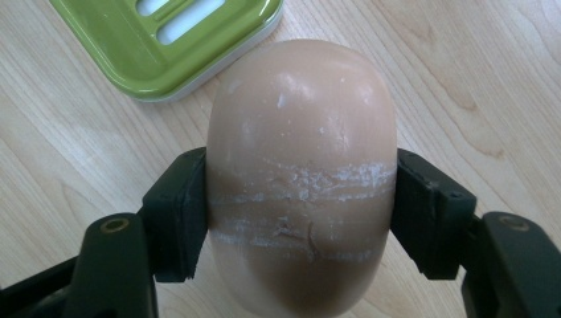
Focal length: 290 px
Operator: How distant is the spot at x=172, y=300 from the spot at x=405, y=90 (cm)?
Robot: About 19.0 centimeters.
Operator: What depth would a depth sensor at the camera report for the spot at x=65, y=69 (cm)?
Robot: Around 16.0 centimeters.
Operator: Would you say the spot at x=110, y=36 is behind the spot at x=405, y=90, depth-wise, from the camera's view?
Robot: No
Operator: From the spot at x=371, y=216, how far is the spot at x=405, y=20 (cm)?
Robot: Looks like 13.1 centimeters.
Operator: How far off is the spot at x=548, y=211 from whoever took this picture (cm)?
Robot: Its depth is about 17.4 centimeters.
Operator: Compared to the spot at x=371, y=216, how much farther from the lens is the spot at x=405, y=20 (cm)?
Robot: It's 8.0 centimeters deeper.
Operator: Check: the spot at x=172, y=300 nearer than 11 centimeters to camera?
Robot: No
